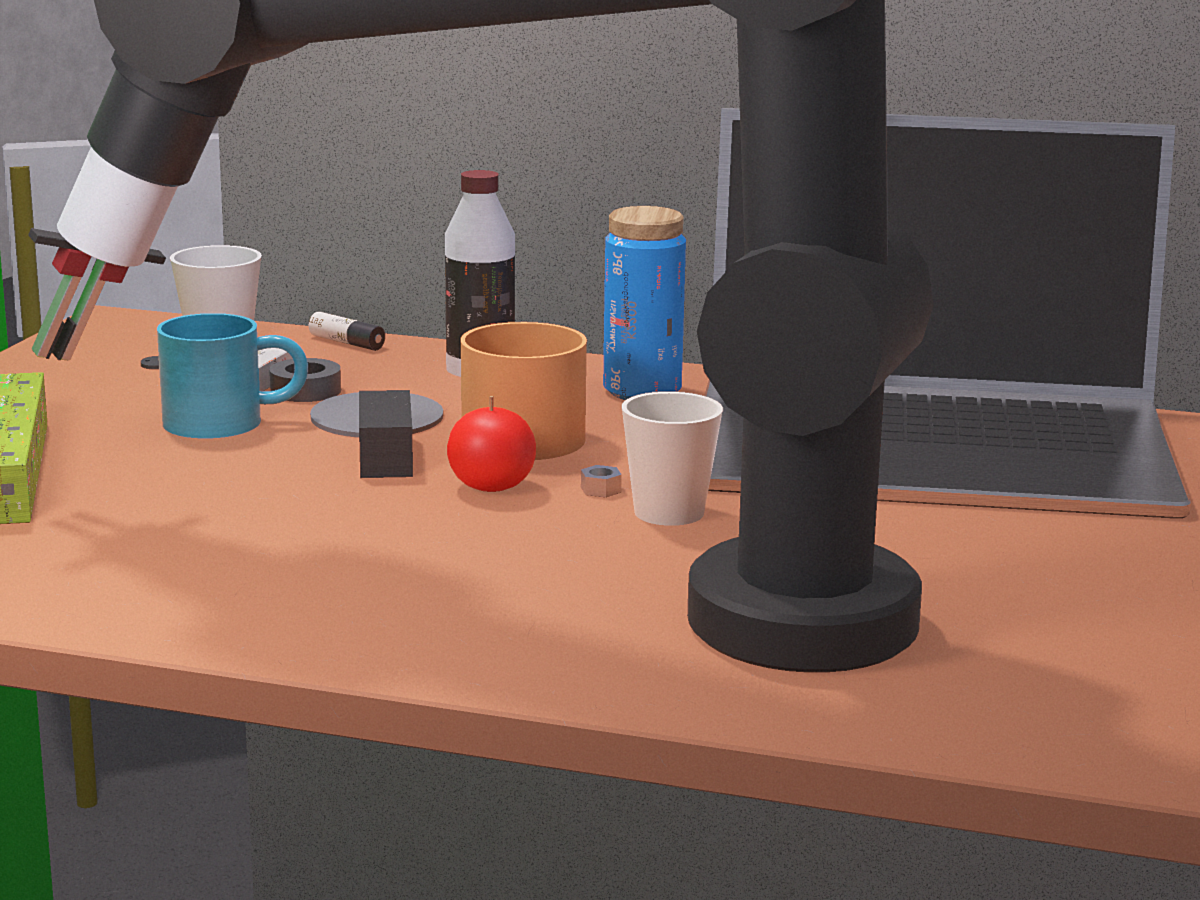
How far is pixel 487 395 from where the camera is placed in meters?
1.52

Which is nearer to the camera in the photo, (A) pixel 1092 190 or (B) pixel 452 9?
(B) pixel 452 9

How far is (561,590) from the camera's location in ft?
4.29

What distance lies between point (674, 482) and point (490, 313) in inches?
13.85

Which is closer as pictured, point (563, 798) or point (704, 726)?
point (704, 726)

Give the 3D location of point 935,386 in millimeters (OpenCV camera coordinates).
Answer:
(264, -50, 1665)

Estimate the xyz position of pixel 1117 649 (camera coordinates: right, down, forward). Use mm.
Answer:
(302, 117, 1238)

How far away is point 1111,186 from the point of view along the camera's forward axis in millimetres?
1625

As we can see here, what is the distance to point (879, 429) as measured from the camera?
3.949 feet

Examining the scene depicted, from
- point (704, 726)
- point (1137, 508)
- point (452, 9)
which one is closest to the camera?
point (704, 726)

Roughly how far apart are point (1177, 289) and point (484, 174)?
0.66 m

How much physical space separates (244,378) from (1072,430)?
614mm

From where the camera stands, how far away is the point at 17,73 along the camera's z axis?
548.5cm

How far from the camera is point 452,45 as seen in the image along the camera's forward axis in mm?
2038

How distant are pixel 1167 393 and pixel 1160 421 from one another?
1.202ft

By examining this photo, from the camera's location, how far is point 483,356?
151.2 cm

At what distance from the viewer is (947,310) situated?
5.428 ft
